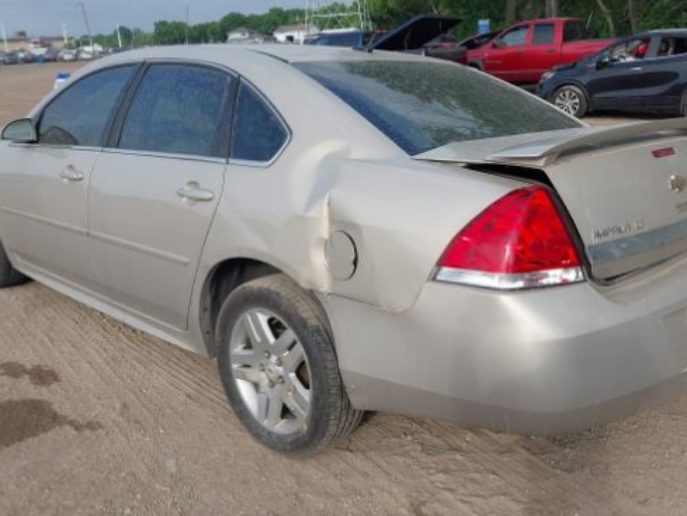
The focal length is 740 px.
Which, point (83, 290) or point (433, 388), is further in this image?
point (83, 290)

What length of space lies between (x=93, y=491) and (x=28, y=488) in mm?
251

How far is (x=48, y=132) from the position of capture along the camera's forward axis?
13.8 feet

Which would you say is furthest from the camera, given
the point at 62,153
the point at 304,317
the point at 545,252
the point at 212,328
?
the point at 62,153

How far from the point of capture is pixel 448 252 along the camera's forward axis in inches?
88.9

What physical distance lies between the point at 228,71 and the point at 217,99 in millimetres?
131

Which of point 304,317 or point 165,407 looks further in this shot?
point 165,407

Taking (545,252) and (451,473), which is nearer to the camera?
(545,252)

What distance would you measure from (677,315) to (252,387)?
1646 millimetres

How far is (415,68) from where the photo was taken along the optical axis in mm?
3517

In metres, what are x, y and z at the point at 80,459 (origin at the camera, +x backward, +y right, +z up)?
(-2.99, -1.05, -0.80)

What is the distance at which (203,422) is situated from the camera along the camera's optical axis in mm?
3255

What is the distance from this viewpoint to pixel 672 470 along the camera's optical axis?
2755 millimetres

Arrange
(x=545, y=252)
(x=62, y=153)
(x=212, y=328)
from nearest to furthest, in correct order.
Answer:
(x=545, y=252), (x=212, y=328), (x=62, y=153)

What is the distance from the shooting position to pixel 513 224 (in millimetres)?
2225

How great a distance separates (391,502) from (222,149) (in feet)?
5.04

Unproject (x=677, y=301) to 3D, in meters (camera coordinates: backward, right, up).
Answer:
(-2.43, 1.11, -0.14)

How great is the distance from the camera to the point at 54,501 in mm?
2727

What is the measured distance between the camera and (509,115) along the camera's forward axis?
3173 mm

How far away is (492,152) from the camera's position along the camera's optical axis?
243 centimetres

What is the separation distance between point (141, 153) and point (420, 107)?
52.0 inches

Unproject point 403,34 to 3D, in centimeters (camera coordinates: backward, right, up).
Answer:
(-527, 43, 159)

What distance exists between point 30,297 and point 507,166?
11.8ft
